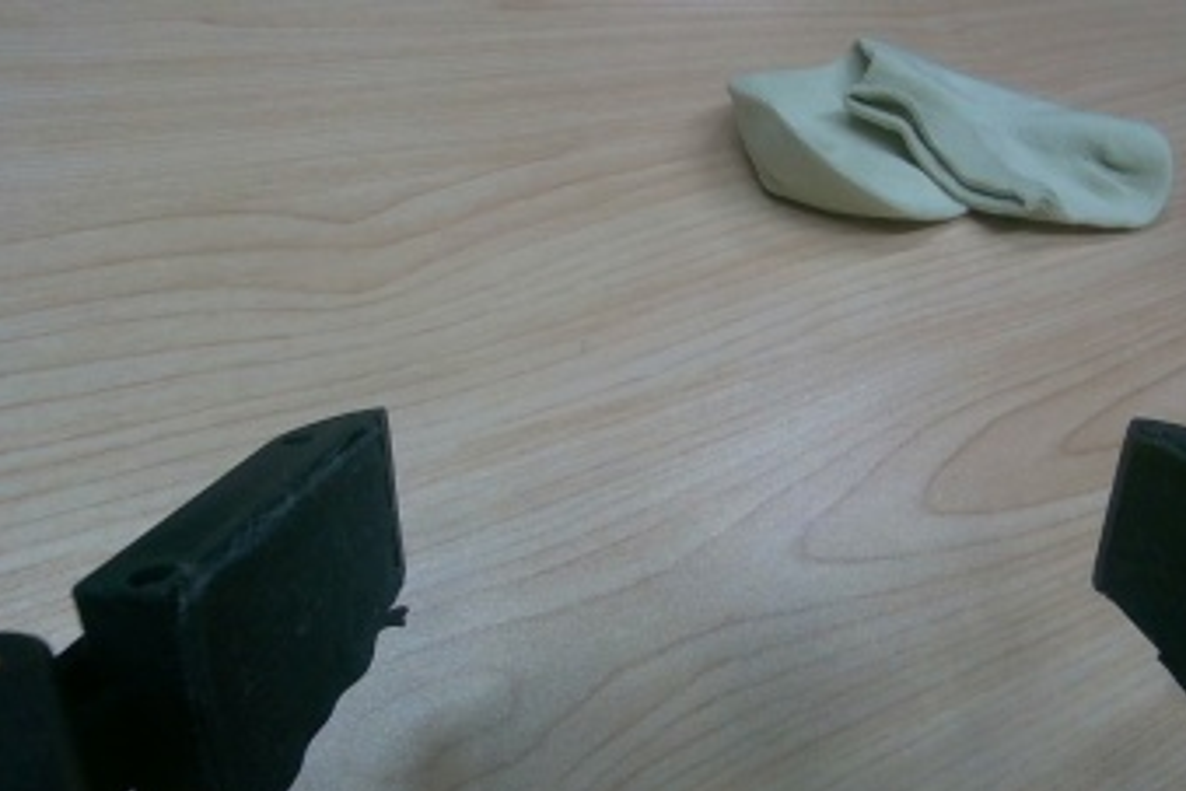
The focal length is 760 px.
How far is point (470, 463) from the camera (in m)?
0.14
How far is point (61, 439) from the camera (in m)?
0.13
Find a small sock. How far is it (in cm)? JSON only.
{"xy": [1030, 159], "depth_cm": 22.9}
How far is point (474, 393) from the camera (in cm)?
15.1
